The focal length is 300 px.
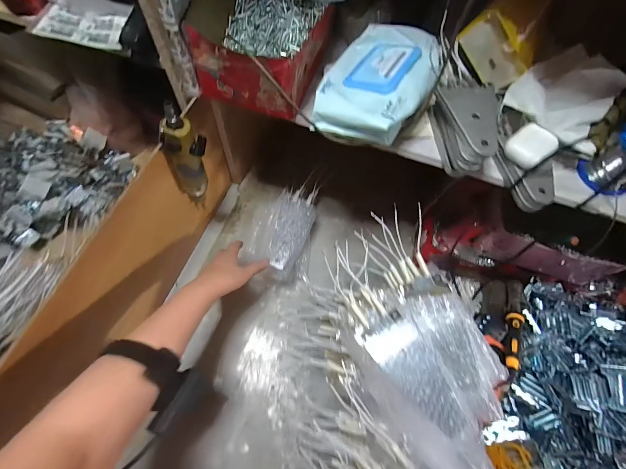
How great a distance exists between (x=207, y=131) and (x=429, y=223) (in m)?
0.437

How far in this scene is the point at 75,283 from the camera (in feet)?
1.118

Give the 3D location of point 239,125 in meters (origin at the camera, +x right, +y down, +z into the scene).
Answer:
(-0.164, -0.244, 0.680)

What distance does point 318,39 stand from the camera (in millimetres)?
385

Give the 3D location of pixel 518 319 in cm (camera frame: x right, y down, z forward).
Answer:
(33.9, 14.0, 50.2)

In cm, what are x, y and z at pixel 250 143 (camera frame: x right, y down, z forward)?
(-14.5, -21.4, 71.2)

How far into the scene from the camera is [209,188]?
0.593 m

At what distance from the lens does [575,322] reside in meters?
0.518

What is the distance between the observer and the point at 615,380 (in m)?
0.464

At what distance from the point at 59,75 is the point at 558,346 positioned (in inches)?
41.39

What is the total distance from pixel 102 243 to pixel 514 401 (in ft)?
2.206

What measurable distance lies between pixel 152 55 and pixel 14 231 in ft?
1.486

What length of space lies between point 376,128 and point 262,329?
40.9 cm

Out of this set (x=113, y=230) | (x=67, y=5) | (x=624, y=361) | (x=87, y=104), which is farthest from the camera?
(x=87, y=104)

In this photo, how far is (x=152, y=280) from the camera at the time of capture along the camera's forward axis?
53.0cm

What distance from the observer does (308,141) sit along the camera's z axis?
70.8 cm

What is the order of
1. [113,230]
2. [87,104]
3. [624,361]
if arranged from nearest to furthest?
[113,230] < [624,361] < [87,104]

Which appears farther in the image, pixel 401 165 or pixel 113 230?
pixel 401 165

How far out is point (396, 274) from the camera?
0.438 metres

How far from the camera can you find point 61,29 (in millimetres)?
403

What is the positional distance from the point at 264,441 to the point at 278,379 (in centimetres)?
9.1

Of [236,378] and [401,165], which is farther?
[401,165]
